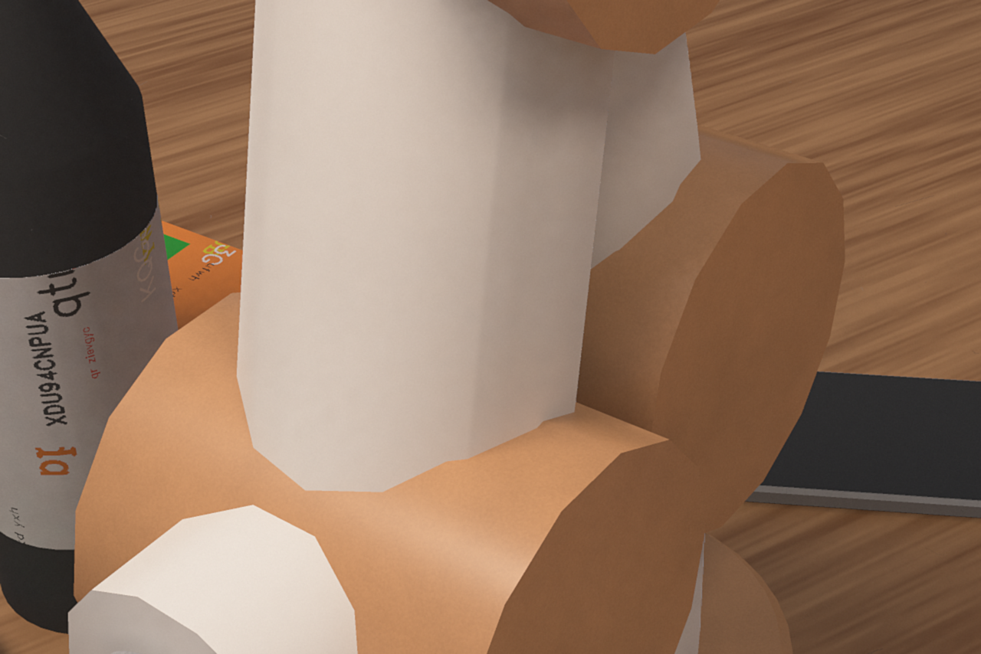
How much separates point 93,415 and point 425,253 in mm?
241

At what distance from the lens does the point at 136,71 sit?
39.65 inches

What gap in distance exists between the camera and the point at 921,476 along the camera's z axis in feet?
2.326

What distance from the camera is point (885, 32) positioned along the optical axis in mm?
1019

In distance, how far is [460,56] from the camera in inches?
15.43

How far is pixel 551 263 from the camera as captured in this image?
41.8 centimetres

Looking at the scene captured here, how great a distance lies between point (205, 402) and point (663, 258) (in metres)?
0.115

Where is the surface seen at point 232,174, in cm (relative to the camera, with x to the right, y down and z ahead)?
(-12.4, -7.3, 91.8)

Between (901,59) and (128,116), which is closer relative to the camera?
(128,116)

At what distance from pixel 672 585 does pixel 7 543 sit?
0.275 metres

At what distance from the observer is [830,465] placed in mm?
716

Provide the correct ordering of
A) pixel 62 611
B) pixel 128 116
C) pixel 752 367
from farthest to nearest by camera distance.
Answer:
1. pixel 62 611
2. pixel 128 116
3. pixel 752 367

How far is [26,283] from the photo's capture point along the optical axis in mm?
580

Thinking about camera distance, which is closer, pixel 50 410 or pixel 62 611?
pixel 50 410

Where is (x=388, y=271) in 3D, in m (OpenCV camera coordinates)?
(-0.022, -0.012, 0.406)

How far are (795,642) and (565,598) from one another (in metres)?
0.251

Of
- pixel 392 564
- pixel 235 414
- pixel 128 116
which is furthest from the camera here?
pixel 128 116

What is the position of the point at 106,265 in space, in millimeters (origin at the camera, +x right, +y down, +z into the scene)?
(-118, -19, 588)

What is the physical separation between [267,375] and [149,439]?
38mm

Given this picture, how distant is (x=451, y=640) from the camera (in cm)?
40.3

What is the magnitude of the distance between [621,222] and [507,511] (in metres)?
0.089

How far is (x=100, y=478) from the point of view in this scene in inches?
17.83
